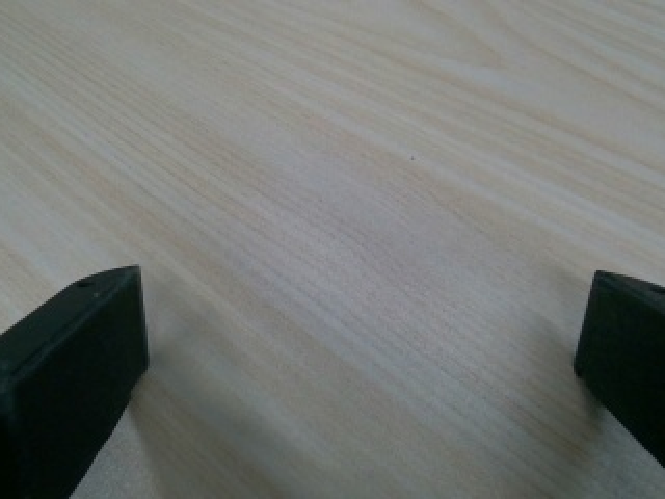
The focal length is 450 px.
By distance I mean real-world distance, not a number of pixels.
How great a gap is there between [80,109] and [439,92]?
0.106 m

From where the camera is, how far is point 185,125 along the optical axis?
126mm

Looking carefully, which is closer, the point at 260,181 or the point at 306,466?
the point at 306,466

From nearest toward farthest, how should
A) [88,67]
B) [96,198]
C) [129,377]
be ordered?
[129,377], [96,198], [88,67]

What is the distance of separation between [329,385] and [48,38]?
5.55 inches

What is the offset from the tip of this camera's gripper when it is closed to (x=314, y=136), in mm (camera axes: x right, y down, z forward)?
(-9, -38, 13)

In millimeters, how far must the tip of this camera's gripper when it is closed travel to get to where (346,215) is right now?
15

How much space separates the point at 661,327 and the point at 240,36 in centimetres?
13.6

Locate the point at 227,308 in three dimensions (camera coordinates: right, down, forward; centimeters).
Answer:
(-2.4, 1.3, 10.2)

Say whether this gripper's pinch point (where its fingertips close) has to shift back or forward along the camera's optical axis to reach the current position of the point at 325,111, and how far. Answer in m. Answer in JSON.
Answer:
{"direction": "forward", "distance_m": 0.018}

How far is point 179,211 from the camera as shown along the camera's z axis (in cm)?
11.3

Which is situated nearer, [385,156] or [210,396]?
[210,396]

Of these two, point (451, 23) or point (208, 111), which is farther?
point (451, 23)

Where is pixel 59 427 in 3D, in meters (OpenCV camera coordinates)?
(-0.036, 0.023, 0.057)

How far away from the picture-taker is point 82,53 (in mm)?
139

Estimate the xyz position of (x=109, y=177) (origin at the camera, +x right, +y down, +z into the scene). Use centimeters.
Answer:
(-5.9, -1.9, 11.7)

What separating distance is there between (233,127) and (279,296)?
53 millimetres

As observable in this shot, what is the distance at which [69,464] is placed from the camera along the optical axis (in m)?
0.060

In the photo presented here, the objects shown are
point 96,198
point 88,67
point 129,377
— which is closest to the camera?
point 129,377

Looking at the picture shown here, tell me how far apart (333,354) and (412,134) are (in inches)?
2.61

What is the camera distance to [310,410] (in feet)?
0.303

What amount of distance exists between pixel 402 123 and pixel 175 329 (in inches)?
3.23

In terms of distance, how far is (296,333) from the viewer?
10.0 centimetres

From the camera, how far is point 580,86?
0.138 metres

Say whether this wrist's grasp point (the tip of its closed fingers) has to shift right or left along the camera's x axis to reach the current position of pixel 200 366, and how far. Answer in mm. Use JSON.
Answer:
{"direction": "left", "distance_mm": 33}

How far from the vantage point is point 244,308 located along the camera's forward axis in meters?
0.102

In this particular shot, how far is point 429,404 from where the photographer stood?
0.308ft
